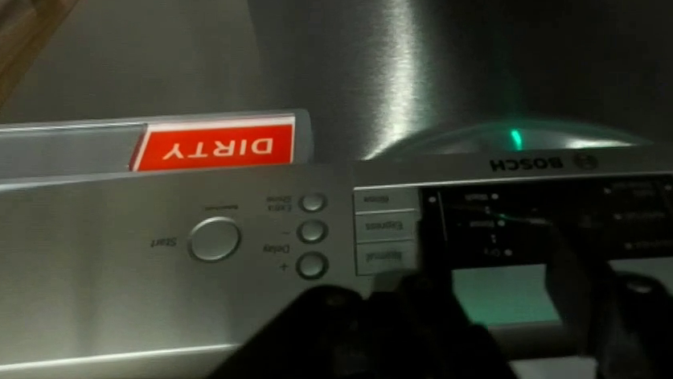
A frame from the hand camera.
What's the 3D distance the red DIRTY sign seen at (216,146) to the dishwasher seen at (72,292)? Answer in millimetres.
approx 97 mm
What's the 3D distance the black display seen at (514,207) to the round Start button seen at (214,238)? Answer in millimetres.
approx 129 mm
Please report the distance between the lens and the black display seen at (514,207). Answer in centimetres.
The depth is 25.8 cm.
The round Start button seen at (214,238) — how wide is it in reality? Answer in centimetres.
Around 2.1 cm, I'd say.
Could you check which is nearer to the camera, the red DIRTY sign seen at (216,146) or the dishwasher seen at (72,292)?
The dishwasher is in front.
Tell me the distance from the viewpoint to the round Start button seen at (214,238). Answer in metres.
About 0.246 m from the camera.
